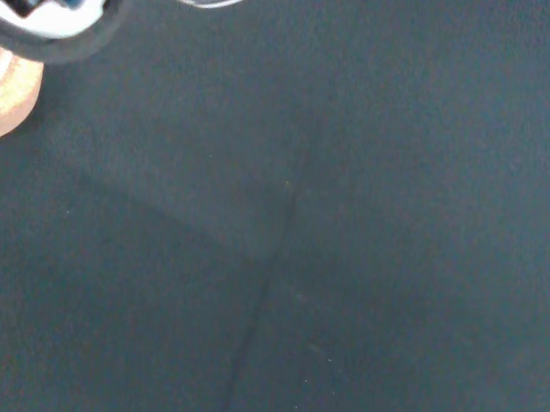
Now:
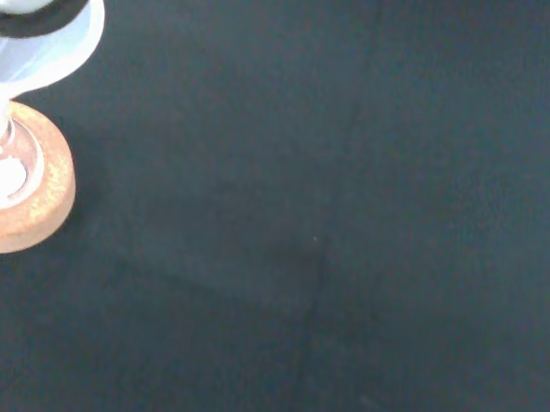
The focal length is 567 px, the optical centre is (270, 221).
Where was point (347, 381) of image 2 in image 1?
[298, 327]
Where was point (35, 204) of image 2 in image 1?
out of view
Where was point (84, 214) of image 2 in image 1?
[47, 116]
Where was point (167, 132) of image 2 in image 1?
[147, 42]
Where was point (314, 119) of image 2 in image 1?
[300, 58]
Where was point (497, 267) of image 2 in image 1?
[450, 235]
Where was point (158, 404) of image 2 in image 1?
[108, 327]
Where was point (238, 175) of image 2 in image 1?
[217, 103]
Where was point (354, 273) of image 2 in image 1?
[319, 223]
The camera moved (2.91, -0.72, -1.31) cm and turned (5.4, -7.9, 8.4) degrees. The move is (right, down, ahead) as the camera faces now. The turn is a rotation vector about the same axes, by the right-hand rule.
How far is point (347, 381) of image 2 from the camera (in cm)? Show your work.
Same point in image 1: (298, 327)
Lens distortion: small
With the camera's turn undone = (298, 327) rotated by (-5.4, 7.9, -8.4) degrees = (399, 375)
Disparity in x = 399 - 347 = 52 px
Pixels from centre = 399 - 270 = 129 px
Depth = (focal length * move right - pixels from centre * move ahead) / disparity = (567 * 2.91 - 129 * (-1.31)) / 52 = (1649.97 - (-168.99)) / 52 = 1818.96 / 52 = 35.0 cm
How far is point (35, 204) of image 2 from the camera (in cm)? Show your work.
Same point in image 1: out of view, so can't triangulate
Depth ~ 30.1 cm
